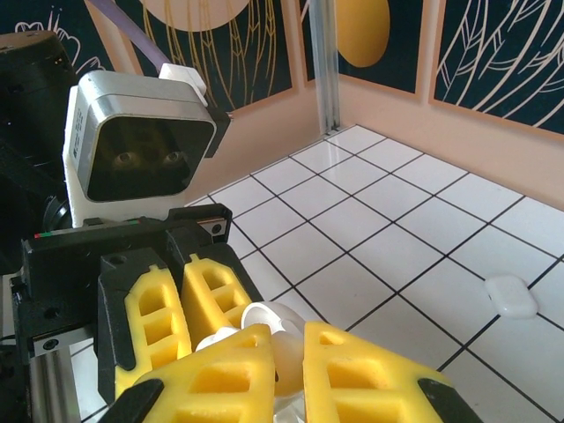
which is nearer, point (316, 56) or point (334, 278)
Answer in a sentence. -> From the camera's viewpoint, the closer of point (316, 56) and point (334, 278) is point (334, 278).
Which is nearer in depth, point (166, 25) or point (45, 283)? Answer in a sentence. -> Of point (166, 25) and point (45, 283), the shallower in depth is point (45, 283).
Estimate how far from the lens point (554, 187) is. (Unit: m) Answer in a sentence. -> The distance from the camera to point (554, 187) is 0.529 m.
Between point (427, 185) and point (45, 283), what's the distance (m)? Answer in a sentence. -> Measured in 3D, the distance from point (427, 185) to point (45, 283) is 0.612 m.
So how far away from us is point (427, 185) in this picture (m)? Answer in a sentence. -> The depth at point (427, 185) is 0.625 m.
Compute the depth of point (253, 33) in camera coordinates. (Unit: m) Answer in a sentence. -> From where the picture was taken, point (253, 33) is about 0.691 m away.
